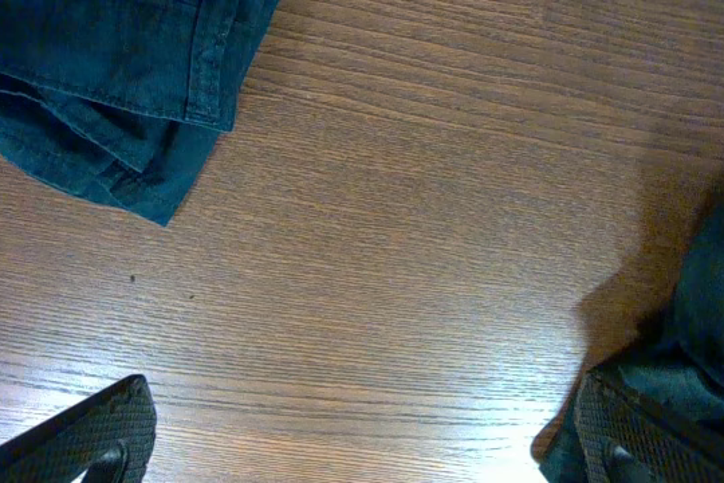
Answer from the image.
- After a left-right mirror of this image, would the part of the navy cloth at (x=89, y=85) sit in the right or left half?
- right
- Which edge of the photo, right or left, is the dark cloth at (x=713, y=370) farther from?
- left
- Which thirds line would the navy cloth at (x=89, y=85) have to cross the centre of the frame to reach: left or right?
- right
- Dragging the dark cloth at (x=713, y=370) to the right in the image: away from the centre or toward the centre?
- away from the centre
